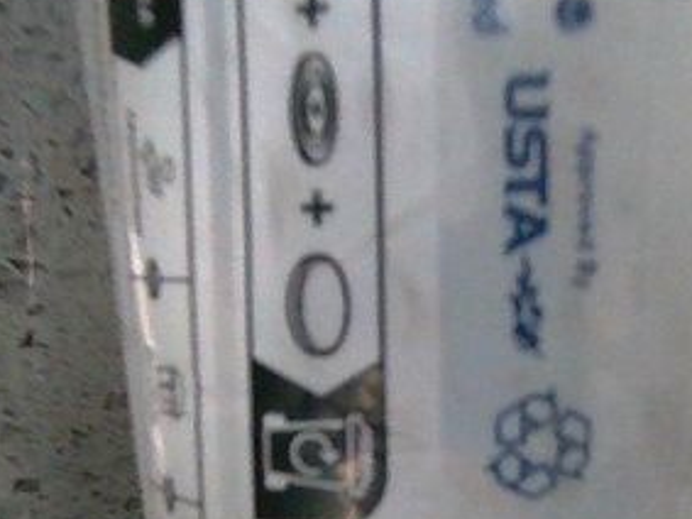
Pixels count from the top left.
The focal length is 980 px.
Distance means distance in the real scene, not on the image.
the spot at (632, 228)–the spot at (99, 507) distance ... 7.6 centimetres.
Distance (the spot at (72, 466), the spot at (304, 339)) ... 6.1 centimetres.
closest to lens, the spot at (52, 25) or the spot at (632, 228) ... The spot at (632, 228).
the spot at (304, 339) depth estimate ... 5.7 centimetres.
